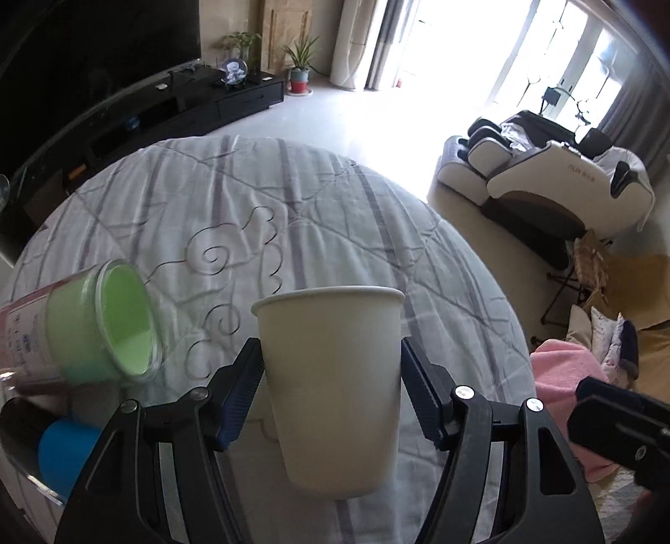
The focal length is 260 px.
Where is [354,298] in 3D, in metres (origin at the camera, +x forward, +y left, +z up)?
(0.091, -0.009, -0.008)

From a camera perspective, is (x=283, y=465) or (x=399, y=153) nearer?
(x=283, y=465)

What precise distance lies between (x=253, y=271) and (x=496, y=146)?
4.653ft

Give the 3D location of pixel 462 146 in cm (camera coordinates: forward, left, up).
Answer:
(132.5, -84.3, 81.3)

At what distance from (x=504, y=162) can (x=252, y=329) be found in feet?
4.799

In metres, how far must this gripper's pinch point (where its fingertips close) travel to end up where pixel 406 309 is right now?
0.063

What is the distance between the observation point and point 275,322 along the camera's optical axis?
0.096 metres

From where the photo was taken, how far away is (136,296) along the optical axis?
0.120m

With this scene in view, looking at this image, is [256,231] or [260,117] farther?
[260,117]

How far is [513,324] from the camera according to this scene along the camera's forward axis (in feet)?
0.580

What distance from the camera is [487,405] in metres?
0.063

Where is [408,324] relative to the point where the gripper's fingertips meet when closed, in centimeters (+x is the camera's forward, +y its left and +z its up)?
(3.0, -5.2, 0.3)

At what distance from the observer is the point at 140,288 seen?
126mm

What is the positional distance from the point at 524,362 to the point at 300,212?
0.223 metres

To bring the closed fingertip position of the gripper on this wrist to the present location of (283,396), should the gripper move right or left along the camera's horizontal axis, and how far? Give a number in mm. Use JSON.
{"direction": "left", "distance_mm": 17}

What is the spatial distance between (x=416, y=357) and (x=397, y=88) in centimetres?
301.9

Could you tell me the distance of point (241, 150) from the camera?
22.0 centimetres

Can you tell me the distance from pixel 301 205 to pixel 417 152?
1.670 meters

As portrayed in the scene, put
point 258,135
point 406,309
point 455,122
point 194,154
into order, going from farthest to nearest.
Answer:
point 455,122
point 258,135
point 194,154
point 406,309

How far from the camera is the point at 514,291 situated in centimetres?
110.1

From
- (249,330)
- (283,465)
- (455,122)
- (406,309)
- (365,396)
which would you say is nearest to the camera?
(365,396)

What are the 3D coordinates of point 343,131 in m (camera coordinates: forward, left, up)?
(1.504, -0.093, 0.946)

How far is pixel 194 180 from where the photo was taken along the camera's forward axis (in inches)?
7.63

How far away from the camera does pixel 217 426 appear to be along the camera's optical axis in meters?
0.064

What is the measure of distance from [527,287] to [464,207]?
59.9 cm

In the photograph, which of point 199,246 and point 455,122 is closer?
point 199,246

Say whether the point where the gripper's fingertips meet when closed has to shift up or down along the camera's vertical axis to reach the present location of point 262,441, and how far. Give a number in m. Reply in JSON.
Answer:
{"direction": "down", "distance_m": 0.056}
